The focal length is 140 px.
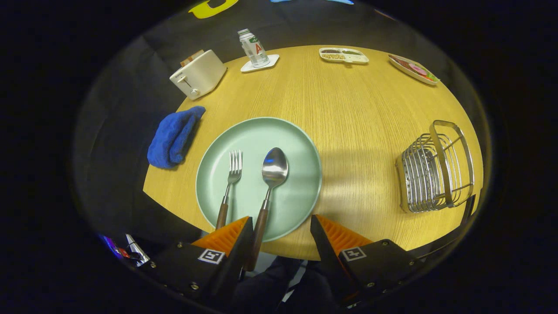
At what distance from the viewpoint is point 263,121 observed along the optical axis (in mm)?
216

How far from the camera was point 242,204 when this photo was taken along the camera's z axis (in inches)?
7.59

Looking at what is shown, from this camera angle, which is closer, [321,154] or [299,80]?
[321,154]

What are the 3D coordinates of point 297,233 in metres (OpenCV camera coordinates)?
(0.021, 0.105, 0.162)

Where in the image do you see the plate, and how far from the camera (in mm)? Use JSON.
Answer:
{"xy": [301, 143], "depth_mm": 196}

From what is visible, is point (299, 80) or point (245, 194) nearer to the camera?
point (245, 194)

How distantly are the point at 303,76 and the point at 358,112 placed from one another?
0.167 metres

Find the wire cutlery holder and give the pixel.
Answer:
(436, 174)

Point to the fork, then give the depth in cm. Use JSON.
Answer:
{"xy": [234, 175], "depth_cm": 20.8}

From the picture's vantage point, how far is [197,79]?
11.43 inches

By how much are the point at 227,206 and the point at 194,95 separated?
0.397 metres

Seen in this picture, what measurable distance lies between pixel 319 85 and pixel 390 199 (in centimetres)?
26.5

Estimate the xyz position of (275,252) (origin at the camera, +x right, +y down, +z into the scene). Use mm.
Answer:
(-9, 140, 159)

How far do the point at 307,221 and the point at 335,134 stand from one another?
0.144m

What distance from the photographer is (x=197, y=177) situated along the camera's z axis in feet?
0.691

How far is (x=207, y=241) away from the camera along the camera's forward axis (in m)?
0.087

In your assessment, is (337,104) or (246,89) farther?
(246,89)

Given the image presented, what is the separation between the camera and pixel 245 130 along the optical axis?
0.754 feet

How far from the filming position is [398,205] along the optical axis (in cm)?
13.4

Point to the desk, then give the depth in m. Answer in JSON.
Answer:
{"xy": [357, 100], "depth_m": 0.207}

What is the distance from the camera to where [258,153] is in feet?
0.707

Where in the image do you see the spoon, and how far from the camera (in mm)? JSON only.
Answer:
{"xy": [269, 192], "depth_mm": 181}
